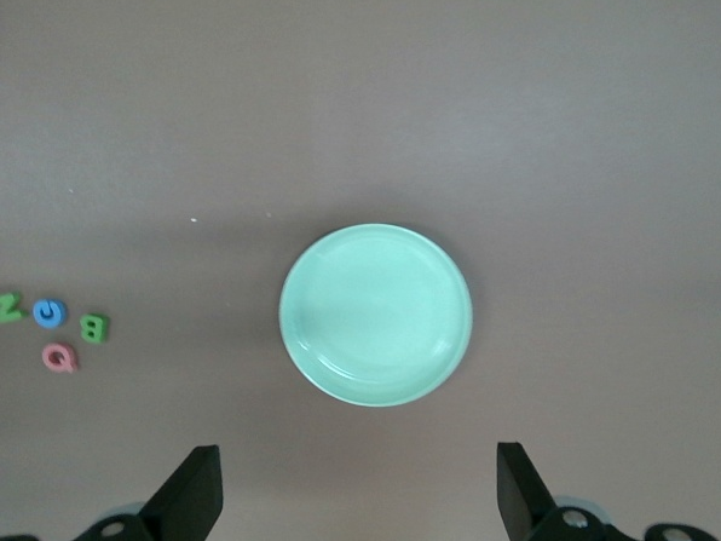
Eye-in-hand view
What about the green plate seen at (374, 316), within 24 cm of the jaw tips? Reply YES or NO.
Answer:
NO
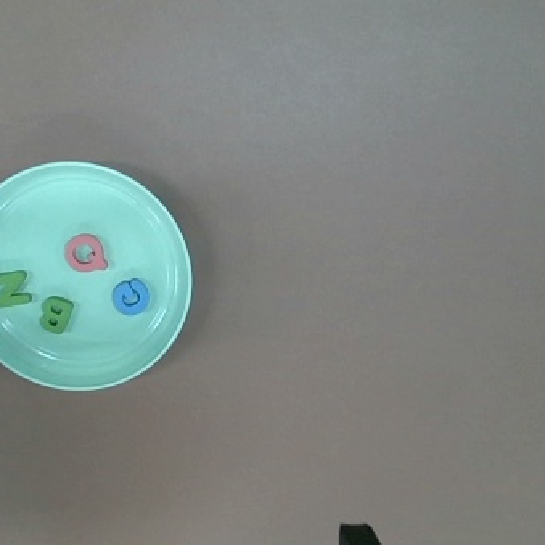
What about the pale green plate seen at (2, 213), within 60 cm of the jaw tips? Reply YES or NO.
Answer:
YES
